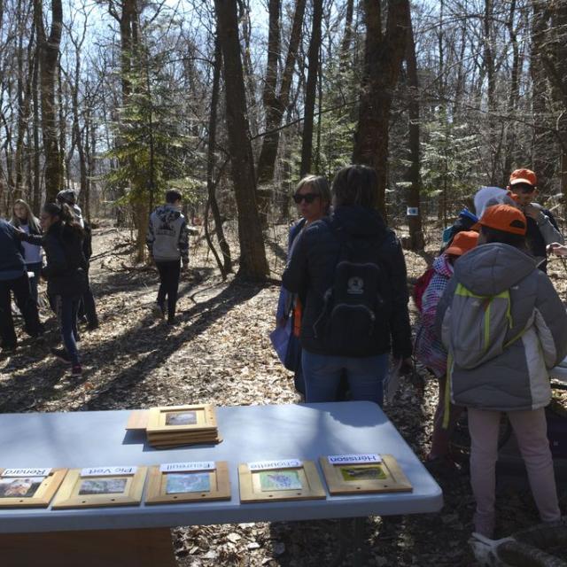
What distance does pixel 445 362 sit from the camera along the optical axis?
11.8ft

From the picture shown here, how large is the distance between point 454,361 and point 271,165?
49.6 feet

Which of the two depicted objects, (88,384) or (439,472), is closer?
(439,472)

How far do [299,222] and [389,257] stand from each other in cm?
110

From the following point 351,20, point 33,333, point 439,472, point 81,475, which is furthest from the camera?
point 351,20

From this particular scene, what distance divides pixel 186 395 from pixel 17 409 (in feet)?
5.34

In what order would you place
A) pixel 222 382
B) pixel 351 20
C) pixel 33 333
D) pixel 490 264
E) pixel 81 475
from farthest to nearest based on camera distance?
pixel 351 20 → pixel 33 333 → pixel 222 382 → pixel 490 264 → pixel 81 475

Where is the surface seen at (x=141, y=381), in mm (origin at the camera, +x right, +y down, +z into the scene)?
(-1552, 1069, 6324)

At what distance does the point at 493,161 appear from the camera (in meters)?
14.9

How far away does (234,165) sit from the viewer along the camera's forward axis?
34.8 ft

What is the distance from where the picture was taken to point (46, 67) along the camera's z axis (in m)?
14.9

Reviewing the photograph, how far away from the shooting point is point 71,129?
22078mm

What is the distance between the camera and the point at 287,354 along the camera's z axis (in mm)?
3945

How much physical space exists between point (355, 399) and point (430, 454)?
101cm

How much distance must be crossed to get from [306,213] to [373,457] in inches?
72.1

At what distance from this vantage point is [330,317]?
3.06 m

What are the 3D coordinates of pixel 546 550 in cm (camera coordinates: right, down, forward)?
(132, 134, 291)

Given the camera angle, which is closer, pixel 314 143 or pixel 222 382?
pixel 222 382

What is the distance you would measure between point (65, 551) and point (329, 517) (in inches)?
47.4

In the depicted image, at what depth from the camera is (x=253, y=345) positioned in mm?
7477

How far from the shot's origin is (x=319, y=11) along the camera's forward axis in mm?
10734

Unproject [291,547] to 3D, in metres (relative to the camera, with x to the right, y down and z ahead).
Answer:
(0.04, 1.50, 3.28)

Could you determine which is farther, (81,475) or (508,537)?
(508,537)
